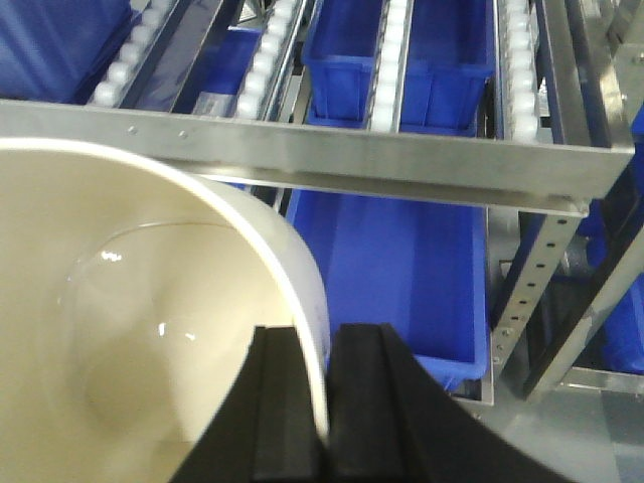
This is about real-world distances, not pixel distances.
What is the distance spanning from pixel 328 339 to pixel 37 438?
0.096 meters

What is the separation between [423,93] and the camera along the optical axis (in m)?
0.922

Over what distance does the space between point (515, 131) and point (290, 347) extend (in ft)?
1.580

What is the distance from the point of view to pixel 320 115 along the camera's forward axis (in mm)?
1035

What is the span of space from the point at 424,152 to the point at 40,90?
41.4 cm

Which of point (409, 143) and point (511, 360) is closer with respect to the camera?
point (409, 143)

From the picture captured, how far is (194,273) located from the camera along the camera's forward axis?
168mm

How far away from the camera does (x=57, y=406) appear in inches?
6.02

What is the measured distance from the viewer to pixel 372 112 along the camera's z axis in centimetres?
53.5

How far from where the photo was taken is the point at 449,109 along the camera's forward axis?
0.938 m

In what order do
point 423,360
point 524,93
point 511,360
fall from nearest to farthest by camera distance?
point 524,93 < point 423,360 < point 511,360

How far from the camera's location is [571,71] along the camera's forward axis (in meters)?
0.524

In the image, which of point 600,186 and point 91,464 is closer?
point 91,464

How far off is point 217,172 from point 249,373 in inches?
16.88

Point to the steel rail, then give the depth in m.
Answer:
(332, 161), 0.501 m

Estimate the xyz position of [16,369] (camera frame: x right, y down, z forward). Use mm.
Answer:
(-87, 41, 143)

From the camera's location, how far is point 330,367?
9.4 centimetres

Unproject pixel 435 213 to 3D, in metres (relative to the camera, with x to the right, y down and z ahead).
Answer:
(0.223, -0.020, 0.998)
